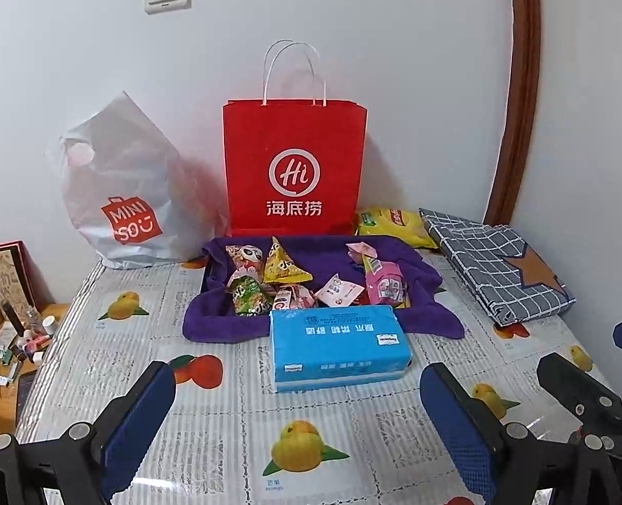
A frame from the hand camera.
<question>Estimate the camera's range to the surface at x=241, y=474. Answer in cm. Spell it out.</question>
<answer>Twenty-four centimetres</answer>
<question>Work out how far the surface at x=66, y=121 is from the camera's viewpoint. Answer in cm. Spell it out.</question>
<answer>Forty-six centimetres</answer>
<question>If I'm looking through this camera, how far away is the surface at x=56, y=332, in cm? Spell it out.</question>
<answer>Thirty-six centimetres</answer>
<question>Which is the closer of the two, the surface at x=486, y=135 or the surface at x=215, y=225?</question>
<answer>The surface at x=215, y=225</answer>
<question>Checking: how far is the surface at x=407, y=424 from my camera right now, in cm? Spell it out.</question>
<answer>Thirty centimetres</answer>
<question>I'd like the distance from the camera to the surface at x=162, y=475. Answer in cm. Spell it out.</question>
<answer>Twenty-two centimetres</answer>
